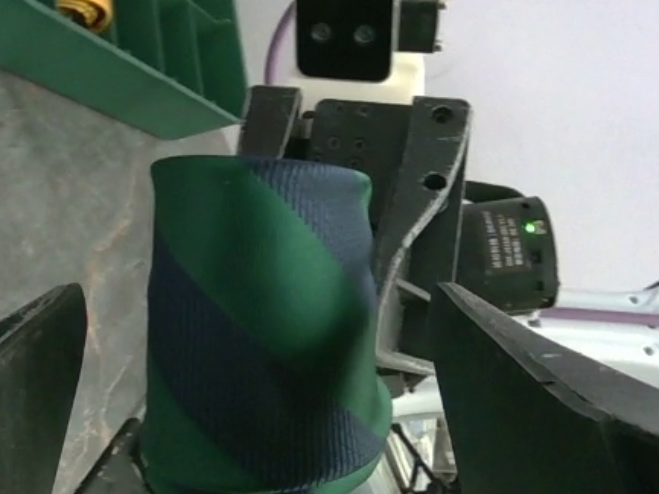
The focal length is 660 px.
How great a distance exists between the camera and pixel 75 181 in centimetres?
48.3

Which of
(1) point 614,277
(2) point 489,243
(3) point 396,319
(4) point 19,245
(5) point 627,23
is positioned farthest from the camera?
(1) point 614,277

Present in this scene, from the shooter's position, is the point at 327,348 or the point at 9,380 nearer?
the point at 9,380

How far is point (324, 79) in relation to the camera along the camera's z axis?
0.283 meters

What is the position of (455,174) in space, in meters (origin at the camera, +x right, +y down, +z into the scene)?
(0.043, -0.026, 0.234)

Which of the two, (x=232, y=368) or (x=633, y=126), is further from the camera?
(x=633, y=126)

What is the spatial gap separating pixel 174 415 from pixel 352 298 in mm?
42

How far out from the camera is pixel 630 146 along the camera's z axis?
70.2cm

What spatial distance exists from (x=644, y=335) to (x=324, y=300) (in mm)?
367

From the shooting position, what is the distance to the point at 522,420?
101 millimetres

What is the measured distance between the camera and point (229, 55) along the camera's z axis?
2.060 ft

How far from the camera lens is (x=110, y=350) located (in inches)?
18.98

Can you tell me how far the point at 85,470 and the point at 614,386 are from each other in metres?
0.416

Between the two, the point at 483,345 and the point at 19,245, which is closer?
the point at 483,345

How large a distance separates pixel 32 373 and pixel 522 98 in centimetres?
66.6

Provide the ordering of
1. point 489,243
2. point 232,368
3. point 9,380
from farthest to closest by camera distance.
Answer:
point 489,243
point 232,368
point 9,380

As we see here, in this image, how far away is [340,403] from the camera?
132 millimetres

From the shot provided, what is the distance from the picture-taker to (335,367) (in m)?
0.131

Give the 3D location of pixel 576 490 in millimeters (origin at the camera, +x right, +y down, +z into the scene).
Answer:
(30, 30, 85)

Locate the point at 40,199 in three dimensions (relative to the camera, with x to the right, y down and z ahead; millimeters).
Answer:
(-204, -33, 444)

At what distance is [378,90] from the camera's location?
27.9cm

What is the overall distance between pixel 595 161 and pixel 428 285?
0.549 metres

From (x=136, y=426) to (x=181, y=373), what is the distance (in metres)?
0.398
